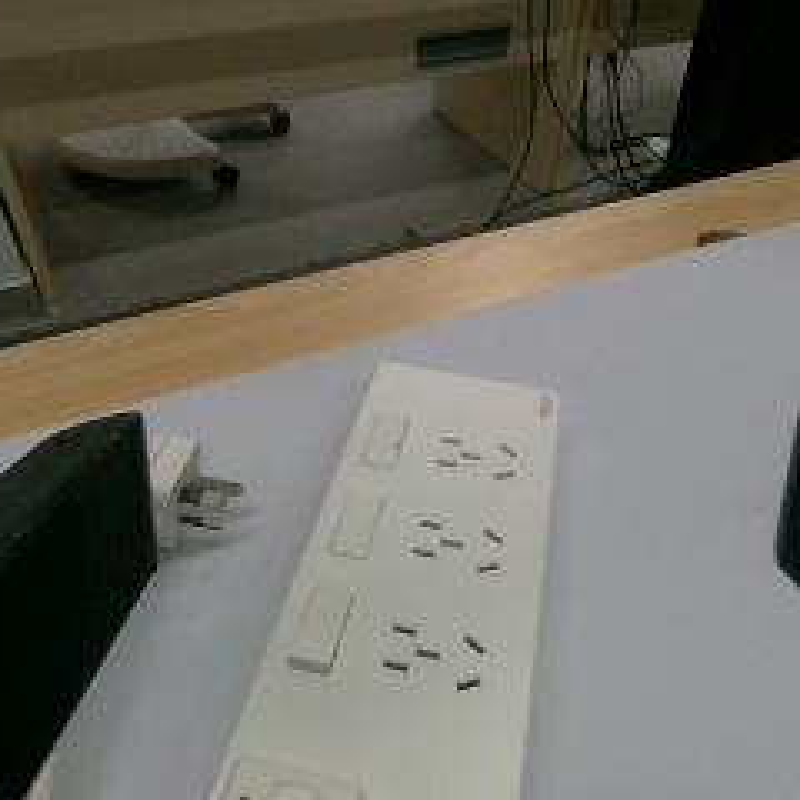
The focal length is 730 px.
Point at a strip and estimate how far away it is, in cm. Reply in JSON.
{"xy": [415, 601], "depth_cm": 24.6}
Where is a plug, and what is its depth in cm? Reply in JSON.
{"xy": [188, 498], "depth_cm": 27.5}
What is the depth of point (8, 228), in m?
1.279
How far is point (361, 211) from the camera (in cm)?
168.2
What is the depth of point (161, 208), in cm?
167.7
